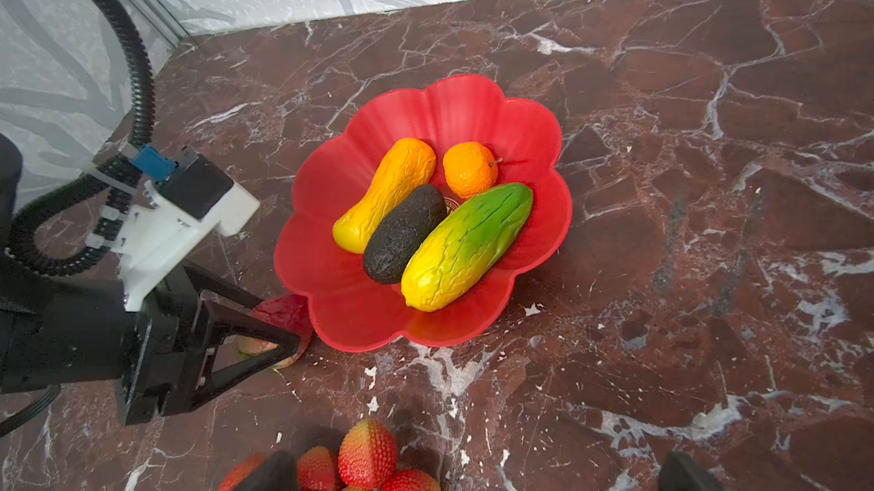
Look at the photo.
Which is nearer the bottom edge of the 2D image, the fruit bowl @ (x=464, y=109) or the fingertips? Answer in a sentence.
The fingertips are closer to the bottom edge than the fruit bowl @ (x=464, y=109).
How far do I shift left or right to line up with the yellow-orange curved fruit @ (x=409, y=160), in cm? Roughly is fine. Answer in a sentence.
The horizontal offset in the image from the tool tip to the yellow-orange curved fruit @ (x=409, y=160) is 6 centimeters left.
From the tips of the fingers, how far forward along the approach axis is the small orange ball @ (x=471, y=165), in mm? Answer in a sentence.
Along where the gripper points, the separation between its tips and the small orange ball @ (x=471, y=165) is 248 millimeters.
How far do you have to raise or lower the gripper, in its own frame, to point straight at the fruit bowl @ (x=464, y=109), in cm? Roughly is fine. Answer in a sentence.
The up/down move of the end effector in its own frame that lines it up with the fruit bowl @ (x=464, y=109) is 5 centimeters up.
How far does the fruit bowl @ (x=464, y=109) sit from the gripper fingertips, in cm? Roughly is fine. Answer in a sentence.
The fruit bowl @ (x=464, y=109) sits 32 centimeters from the gripper's fingertips.
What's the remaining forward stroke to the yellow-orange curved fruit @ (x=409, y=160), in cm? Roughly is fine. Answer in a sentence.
The axial distance from the jaws to the yellow-orange curved fruit @ (x=409, y=160) is 28 centimeters.
